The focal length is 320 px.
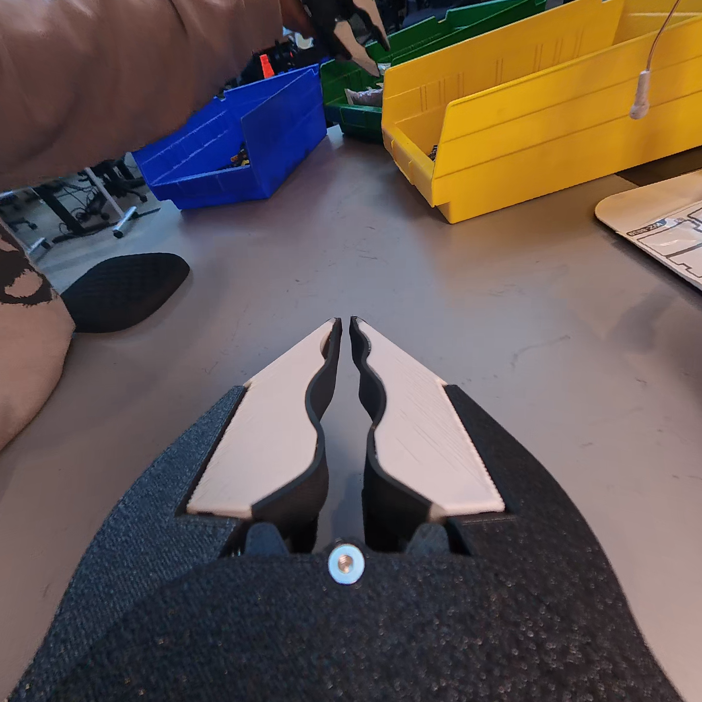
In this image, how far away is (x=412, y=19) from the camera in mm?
2887

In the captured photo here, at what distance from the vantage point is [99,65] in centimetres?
31.5

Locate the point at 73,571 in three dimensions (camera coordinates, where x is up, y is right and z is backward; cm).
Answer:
(-12.5, -15.7, -18.2)

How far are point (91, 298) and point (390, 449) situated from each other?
1.425 ft

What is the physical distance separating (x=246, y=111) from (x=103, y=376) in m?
0.609

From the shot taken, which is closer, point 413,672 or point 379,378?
point 413,672

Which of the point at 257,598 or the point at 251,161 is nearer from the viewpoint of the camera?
the point at 257,598

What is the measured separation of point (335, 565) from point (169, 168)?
0.665 metres

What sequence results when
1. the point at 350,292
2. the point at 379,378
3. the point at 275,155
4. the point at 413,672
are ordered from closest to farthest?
the point at 413,672
the point at 379,378
the point at 350,292
the point at 275,155

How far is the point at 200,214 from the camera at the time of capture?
20.59 inches

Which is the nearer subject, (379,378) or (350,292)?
(379,378)

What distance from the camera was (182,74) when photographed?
1.191 feet

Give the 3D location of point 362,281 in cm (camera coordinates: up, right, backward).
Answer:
(6.3, 1.1, -29.4)

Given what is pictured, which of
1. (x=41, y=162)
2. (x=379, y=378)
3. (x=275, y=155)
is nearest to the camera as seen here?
(x=379, y=378)

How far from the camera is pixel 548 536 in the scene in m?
0.059

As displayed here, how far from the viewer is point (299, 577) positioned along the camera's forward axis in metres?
0.049

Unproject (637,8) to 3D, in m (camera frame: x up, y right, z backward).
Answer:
(0.366, 0.307, -0.351)

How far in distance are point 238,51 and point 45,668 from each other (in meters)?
0.543

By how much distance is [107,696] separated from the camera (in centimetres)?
3.9

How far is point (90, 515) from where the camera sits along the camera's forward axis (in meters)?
0.202

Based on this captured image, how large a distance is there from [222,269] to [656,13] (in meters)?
0.526

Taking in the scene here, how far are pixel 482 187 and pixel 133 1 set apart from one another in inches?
14.98

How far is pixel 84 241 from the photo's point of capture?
9.302 feet
